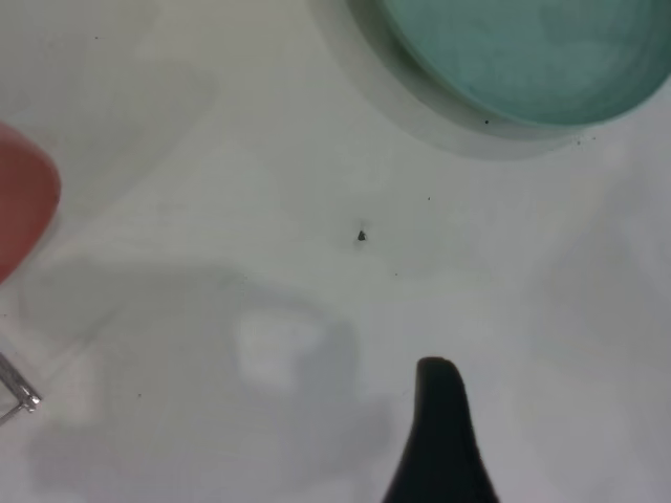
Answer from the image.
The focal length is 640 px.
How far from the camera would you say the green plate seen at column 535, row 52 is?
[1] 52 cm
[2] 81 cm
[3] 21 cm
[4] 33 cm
4
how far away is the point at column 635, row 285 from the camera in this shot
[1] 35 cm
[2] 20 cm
1
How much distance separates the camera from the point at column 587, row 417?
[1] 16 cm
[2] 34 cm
2
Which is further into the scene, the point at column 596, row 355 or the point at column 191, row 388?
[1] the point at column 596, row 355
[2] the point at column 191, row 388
1
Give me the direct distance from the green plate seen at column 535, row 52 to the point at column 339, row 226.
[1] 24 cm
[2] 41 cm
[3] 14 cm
3
